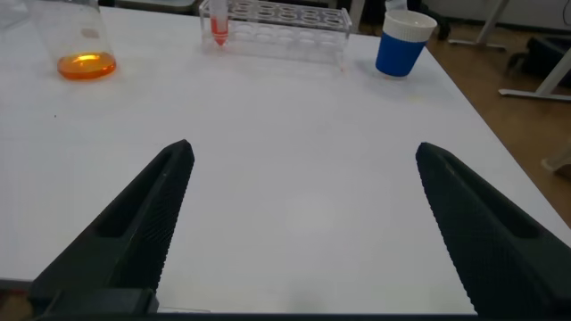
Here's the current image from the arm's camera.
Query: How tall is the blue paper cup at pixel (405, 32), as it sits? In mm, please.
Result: approximately 93 millimetres
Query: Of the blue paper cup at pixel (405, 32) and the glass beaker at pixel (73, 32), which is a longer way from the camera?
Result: the blue paper cup
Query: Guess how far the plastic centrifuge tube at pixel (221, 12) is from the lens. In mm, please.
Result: approximately 453 millimetres
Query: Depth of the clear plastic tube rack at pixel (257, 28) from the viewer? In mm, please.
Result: approximately 480 millimetres
